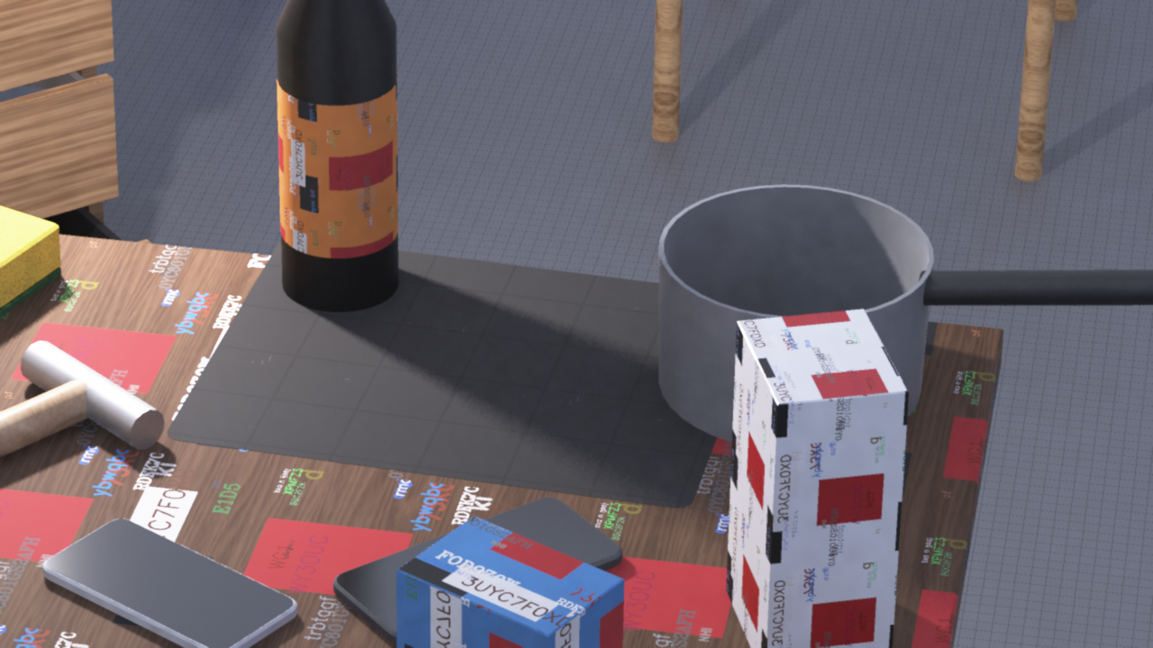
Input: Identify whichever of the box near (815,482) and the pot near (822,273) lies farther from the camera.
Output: the pot
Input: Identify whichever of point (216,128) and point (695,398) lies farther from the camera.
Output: point (216,128)
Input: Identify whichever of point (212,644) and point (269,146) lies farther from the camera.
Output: point (269,146)
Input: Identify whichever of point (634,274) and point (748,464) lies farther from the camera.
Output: point (634,274)
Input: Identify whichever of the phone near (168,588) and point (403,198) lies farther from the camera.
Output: point (403,198)
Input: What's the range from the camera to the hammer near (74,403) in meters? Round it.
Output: 2.5 m
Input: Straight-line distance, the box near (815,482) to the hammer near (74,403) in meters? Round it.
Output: 0.5 m
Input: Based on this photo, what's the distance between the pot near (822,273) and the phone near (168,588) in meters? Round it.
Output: 0.5 m
